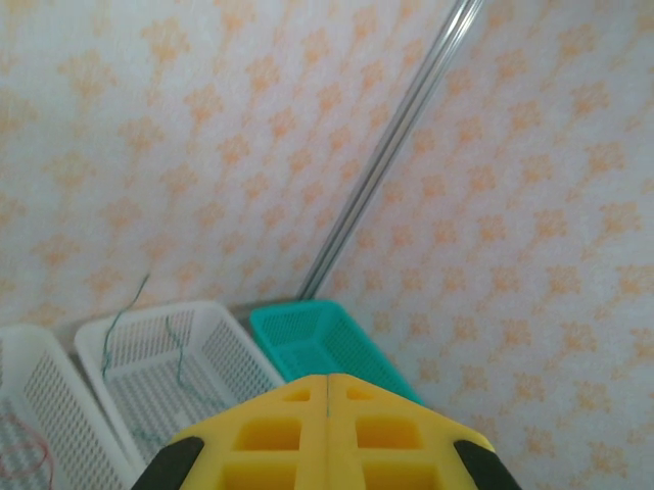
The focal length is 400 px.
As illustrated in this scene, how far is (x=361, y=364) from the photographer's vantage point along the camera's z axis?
0.89m

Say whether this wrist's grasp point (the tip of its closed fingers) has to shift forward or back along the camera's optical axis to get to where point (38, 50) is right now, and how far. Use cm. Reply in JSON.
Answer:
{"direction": "forward", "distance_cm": 30.4}

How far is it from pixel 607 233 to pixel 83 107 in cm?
73.6

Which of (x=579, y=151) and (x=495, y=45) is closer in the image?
(x=579, y=151)

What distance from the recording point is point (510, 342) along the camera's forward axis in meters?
0.71

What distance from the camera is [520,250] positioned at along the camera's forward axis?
0.69 m

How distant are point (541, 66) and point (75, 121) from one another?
69.1cm

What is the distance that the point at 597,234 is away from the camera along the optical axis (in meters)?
0.61

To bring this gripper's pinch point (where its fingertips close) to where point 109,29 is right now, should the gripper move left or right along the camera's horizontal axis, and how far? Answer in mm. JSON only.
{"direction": "left", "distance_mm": 227}

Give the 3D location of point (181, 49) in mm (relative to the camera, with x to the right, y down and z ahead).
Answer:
(-170, -237, 481)

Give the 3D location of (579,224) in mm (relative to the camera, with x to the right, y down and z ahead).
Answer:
(407, -35, 629)

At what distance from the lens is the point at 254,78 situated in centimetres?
56.5

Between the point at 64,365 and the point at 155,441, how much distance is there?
180 millimetres

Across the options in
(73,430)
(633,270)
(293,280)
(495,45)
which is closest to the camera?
(73,430)

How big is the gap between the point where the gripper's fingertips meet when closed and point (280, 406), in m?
0.02

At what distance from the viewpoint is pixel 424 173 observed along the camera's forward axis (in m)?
0.80

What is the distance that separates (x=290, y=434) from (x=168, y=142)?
0.54m

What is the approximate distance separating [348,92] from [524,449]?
69.5 cm

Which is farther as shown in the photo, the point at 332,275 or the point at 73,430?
the point at 332,275

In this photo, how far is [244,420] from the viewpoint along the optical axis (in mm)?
71

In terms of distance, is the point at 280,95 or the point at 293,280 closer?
the point at 280,95

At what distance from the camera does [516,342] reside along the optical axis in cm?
70.1

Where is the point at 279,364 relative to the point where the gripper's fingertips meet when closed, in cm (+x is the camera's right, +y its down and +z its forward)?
(-7.7, 17.8, 62.5)

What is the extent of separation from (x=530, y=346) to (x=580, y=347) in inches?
2.94

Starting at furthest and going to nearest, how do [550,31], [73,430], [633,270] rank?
[550,31], [633,270], [73,430]

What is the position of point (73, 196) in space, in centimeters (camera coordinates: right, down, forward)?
(-32.0, -6.4, 51.2)

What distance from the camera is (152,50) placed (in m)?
0.46
